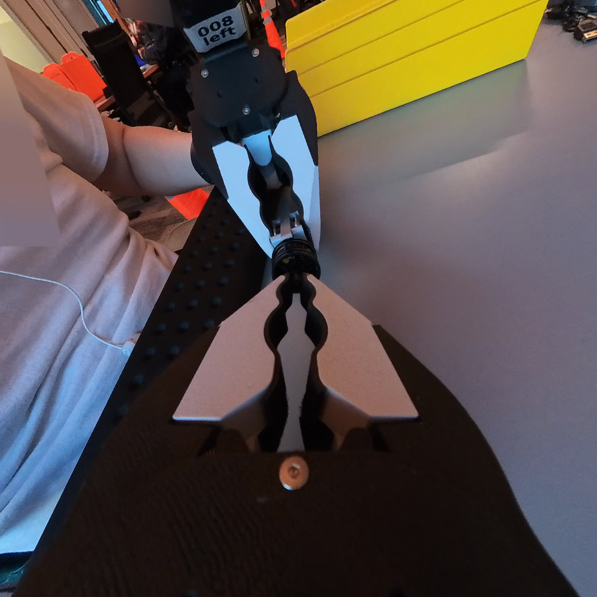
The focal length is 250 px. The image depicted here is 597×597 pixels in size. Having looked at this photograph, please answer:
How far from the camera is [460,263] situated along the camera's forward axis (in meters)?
0.176

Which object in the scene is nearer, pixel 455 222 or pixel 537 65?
pixel 455 222

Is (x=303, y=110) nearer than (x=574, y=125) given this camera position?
Yes

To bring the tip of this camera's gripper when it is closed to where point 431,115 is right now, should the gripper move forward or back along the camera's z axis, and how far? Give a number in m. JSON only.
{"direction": "forward", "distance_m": 0.143}

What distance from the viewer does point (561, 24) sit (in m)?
0.316

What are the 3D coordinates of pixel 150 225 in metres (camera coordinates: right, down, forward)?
(-1.216, -0.603, 2.064)

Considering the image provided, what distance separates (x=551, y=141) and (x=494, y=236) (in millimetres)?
121

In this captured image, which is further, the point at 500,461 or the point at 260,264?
the point at 260,264

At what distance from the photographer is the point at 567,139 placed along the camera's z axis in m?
0.207

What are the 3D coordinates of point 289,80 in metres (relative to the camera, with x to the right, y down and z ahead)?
(-0.007, -0.163, 0.188)

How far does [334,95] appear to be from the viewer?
316 millimetres

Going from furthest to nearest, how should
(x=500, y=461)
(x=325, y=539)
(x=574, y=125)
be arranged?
(x=574, y=125) > (x=500, y=461) > (x=325, y=539)

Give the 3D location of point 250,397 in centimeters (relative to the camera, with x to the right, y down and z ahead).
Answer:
(-1.3, 2.7, 6.9)

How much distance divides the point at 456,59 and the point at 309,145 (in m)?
0.265

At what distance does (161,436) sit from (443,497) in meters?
0.062

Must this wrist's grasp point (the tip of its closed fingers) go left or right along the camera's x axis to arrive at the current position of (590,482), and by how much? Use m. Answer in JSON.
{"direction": "right", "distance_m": 0.119}

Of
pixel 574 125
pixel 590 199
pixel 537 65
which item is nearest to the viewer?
pixel 590 199

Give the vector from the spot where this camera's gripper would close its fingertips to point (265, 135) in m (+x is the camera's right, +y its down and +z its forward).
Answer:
(-0.026, -0.122, 0.054)

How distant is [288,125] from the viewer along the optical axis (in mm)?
188

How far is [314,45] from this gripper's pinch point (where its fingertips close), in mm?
292

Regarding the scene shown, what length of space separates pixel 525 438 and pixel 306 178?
197 mm

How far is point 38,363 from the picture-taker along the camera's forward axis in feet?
0.610

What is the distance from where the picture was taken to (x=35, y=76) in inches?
11.07

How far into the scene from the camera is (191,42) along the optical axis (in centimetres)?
17.0

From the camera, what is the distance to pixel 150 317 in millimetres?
219

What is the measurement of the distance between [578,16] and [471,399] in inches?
19.61

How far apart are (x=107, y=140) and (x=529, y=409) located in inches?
20.36
